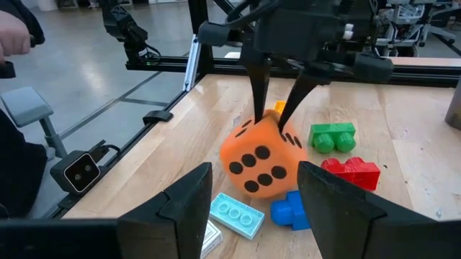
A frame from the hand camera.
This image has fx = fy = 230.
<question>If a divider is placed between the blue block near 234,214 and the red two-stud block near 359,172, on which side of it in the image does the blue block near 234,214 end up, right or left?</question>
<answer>left</answer>
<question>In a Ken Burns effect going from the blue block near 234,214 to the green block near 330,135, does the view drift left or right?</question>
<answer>right</answer>
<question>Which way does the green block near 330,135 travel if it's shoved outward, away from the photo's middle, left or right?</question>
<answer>right</answer>
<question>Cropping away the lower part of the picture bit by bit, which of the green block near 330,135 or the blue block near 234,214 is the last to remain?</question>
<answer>the green block</answer>
